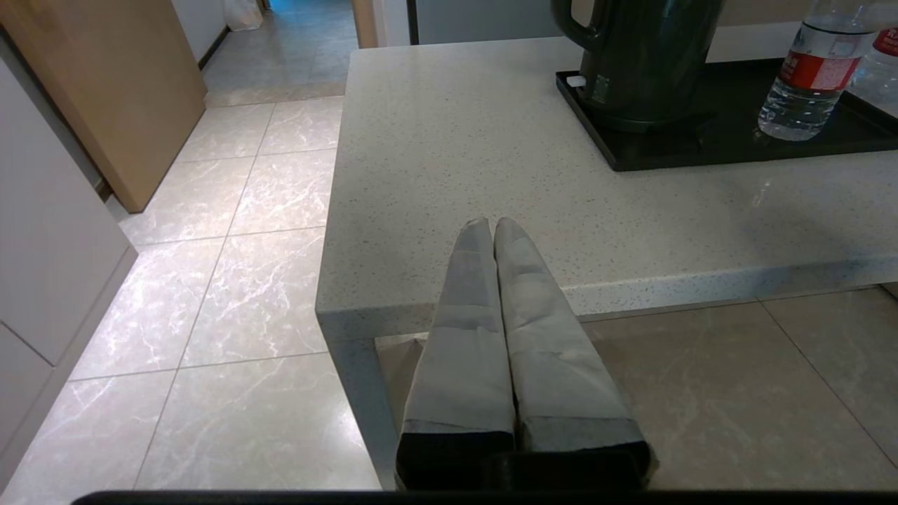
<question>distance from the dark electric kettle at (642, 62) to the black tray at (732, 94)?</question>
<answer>21.4 centimetres</answer>
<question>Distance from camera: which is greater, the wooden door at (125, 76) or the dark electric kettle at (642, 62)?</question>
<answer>the wooden door</answer>
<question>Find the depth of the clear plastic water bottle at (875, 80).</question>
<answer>57.6 centimetres</answer>
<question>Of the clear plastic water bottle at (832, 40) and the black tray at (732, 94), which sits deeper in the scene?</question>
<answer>the black tray</answer>
